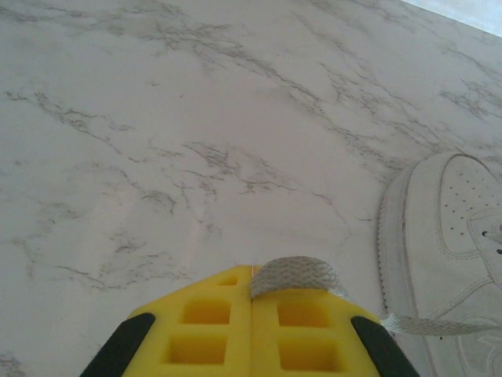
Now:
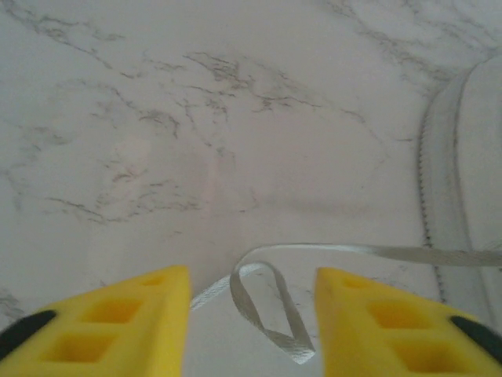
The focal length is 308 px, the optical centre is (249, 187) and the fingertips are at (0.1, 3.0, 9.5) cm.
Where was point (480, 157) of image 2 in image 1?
[422, 239]
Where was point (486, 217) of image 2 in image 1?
[428, 291]
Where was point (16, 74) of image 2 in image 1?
[42, 157]
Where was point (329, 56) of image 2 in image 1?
[302, 147]
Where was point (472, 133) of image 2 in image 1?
[416, 219]
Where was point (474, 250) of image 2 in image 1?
[419, 318]
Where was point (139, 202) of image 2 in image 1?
[137, 271]
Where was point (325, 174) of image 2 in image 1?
[297, 249]
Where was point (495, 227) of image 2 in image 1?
[435, 300]
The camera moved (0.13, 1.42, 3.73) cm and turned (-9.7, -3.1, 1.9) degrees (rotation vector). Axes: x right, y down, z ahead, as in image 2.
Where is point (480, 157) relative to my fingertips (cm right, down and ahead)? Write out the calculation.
In image 1: (422, 239)
Lens distortion: small
Without the rotation = (422, 239) rotated by (9.7, 3.1, -1.9) degrees = (443, 181)
Disparity in x = 443 - 480 = -37 px
Pixels from centre = 443 - 249 = 194 px
Depth = (focal length * move right - pixels from centre * move ahead) / disparity = (308 * 0.13 - 194 * 3.73) / (-37) = (40.04 - 723.62) / (-37) = -683.58 / (-37) = 18.5 cm
Right of the camera = (x - centre x) * depth / focal length = (480 - 249) * 18.5 / 308 = 13.9 cm
Down from the camera = (y - centre y) * depth / focal length = (157 - 187) * 18.5 / 308 = -1.8 cm
Offset = (right, down, depth) - fingertips = (13.9, -1.8, 18.5) - (0.1, 3.0, 9.5) = (13.8, -4.8, 9.0) cm
Between the fingers? no
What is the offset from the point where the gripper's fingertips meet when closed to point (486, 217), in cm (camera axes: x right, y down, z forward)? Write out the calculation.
In image 1: (428, 291)
Lens distortion: small
Without the rotation = (428, 291) rotated by (9.7, 3.1, -1.9) degrees = (446, 232)
Disparity in x = 446 - 486 = -40 px
Pixels from centre = 446 - 249 = 197 px
Depth = (focal length * move right - pixels from centre * move ahead) / disparity = (308 * 0.13 - 197 * 3.73) / (-40) = (40.04 - 734.81) / (-40) = -694.77 / (-40) = 17.4 cm
Right of the camera ~ 13.6 cm
Down from the camera ~ 1.8 cm
Offset = (right, down, depth) - fingertips = (13.6, 1.8, 17.4) - (0.1, 3.0, 9.5) = (13.5, -1.2, 7.9) cm
Between the fingers? no
